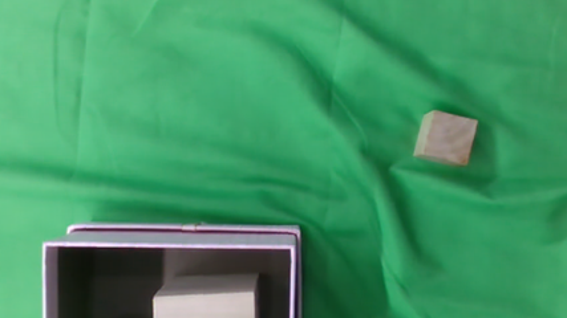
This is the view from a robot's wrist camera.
Prompt: To nest the tan wooden cube at pixel x=203, y=304 onto the small brown block at pixel x=449, y=130, which horizontal direction must the tan wooden cube at pixel x=203, y=304 move as the camera sees it: right or left?
Response: Right.

Prompt: If a printer prints this photo starting from its bottom edge, which of the small brown block at pixel x=449, y=130 or the tan wooden cube at pixel x=203, y=304 gets printed first?
Response: The tan wooden cube.

